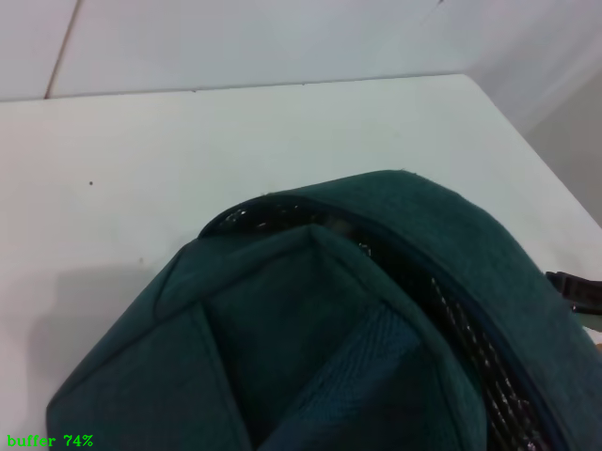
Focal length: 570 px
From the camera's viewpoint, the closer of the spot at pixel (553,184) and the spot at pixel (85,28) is the spot at pixel (85,28).
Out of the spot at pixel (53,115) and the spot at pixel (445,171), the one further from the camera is the spot at pixel (445,171).
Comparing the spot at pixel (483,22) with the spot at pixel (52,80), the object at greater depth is the spot at pixel (483,22).
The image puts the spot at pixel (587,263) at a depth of 67 centimeters.
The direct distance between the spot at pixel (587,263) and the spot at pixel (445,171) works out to 22 centimeters.
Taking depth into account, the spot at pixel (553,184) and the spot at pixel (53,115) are 63 centimeters apart.
